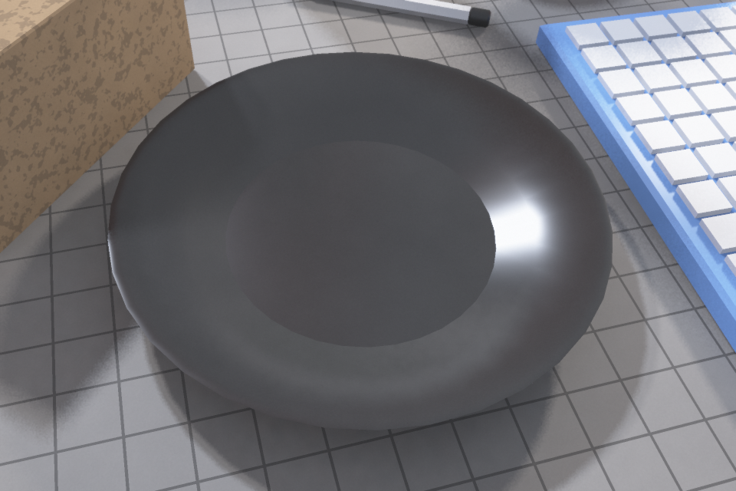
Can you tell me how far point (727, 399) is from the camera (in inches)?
10.82

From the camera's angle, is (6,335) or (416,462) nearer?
(416,462)

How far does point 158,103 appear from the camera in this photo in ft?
1.197

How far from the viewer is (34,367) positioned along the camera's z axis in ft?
0.892

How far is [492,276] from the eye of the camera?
30.1cm

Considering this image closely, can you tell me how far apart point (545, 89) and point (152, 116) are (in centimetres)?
19.0

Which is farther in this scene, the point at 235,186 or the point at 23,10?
the point at 235,186

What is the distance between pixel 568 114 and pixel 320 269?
0.153 metres

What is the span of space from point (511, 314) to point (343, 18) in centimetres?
21.0

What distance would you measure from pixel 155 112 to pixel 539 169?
0.178m

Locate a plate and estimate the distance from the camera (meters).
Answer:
[360,241], 0.310 meters

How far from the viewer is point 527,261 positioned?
30.0cm

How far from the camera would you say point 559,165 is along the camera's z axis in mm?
322

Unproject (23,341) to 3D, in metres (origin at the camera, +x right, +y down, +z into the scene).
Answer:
(-0.124, 0.034, 0.279)

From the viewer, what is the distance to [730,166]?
12.90 inches

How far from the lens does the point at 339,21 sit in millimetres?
413

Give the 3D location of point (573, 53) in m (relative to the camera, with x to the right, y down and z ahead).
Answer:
(0.101, -0.094, 0.380)

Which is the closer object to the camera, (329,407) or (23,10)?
(329,407)
